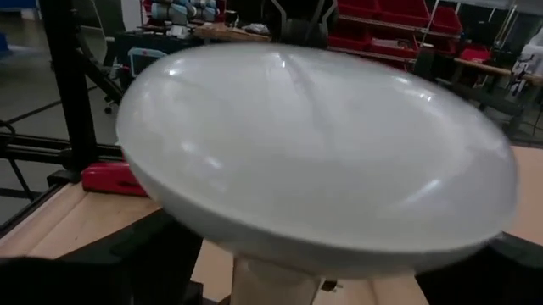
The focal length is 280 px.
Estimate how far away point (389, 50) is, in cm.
240.1
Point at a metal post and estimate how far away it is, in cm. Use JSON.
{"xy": [74, 109], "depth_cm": 47.3}
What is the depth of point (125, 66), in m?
1.913
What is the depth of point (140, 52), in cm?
181.7
